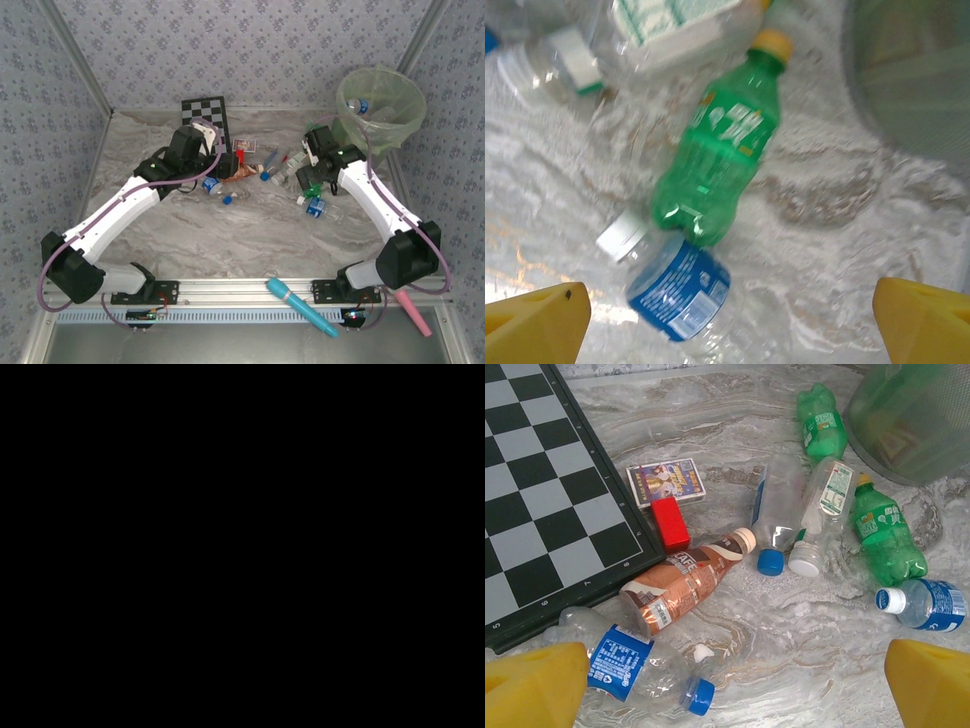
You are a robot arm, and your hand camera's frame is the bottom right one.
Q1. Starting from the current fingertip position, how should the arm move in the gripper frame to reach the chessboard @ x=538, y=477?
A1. left 21.2 cm, up 0.1 cm and forward 24.7 cm

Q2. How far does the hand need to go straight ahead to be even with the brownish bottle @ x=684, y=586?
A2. about 17.4 cm

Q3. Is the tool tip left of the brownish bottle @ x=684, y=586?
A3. no

